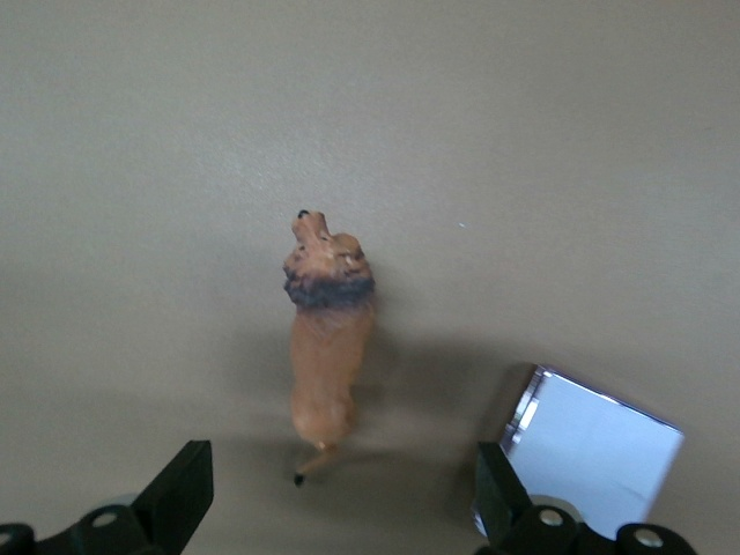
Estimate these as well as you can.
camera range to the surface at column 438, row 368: 225 millimeters
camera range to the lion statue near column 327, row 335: 169 millimeters
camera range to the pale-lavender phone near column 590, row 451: 207 millimeters
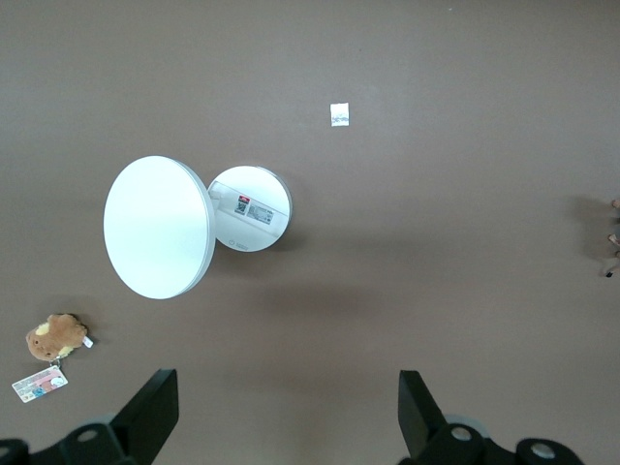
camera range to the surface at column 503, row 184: 525 millimeters
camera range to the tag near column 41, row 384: 604 millimeters
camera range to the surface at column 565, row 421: 590 millimeters
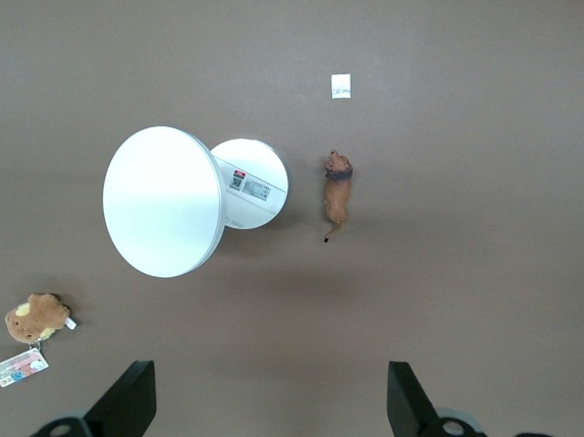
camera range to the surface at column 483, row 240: 550 millimeters
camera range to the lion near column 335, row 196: 499 millimeters
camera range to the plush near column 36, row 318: 560 millimeters
